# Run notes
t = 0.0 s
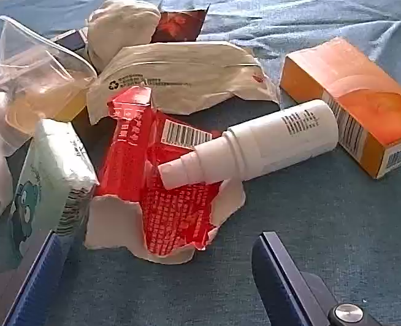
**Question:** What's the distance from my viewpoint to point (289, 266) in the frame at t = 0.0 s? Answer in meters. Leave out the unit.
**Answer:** 0.097

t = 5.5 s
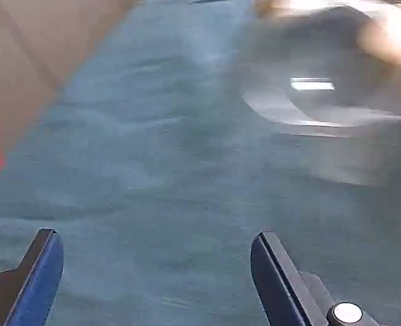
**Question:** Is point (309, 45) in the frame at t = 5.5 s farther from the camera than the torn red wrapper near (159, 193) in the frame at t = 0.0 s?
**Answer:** Yes.

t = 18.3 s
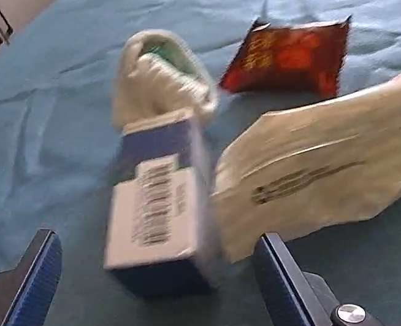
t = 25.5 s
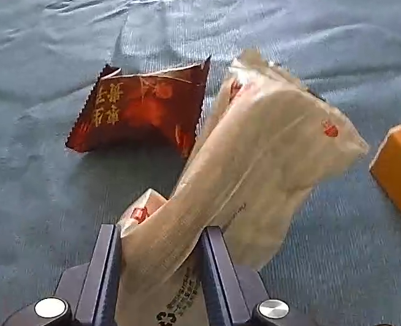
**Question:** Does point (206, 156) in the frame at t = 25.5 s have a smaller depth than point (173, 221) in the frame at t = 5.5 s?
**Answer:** Yes.

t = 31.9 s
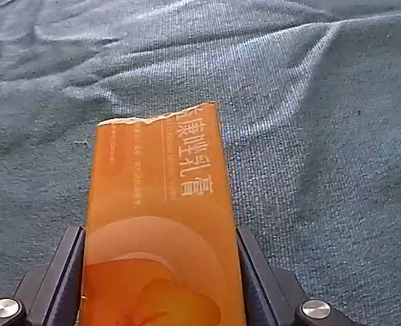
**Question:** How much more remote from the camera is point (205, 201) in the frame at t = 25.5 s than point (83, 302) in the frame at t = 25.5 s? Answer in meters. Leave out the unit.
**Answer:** 0.038

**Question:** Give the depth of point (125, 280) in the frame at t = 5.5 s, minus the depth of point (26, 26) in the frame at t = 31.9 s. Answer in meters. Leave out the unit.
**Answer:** -0.055

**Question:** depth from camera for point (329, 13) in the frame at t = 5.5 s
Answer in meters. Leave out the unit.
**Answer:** 0.263

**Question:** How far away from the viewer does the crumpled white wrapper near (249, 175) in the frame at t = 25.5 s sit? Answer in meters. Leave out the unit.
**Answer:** 0.124

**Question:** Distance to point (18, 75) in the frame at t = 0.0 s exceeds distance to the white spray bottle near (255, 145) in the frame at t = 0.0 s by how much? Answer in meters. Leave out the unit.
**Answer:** 0.051

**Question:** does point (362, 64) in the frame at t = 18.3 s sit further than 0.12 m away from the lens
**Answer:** Yes.

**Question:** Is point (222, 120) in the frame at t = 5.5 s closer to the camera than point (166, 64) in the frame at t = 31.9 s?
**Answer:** No.

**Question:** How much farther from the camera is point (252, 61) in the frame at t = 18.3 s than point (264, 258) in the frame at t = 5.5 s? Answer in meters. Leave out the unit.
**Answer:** 0.105

